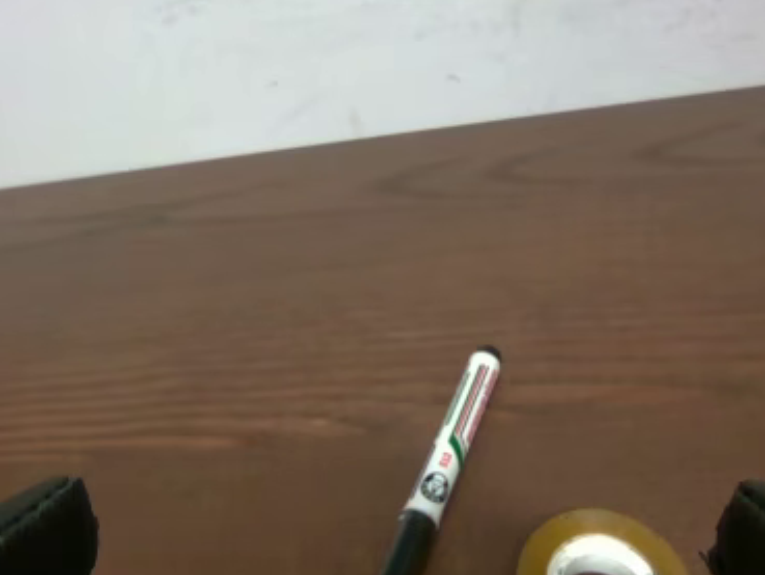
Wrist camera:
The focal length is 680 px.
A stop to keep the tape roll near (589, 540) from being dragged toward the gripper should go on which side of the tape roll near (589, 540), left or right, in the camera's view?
left
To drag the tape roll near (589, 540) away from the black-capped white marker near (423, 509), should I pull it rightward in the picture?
yes
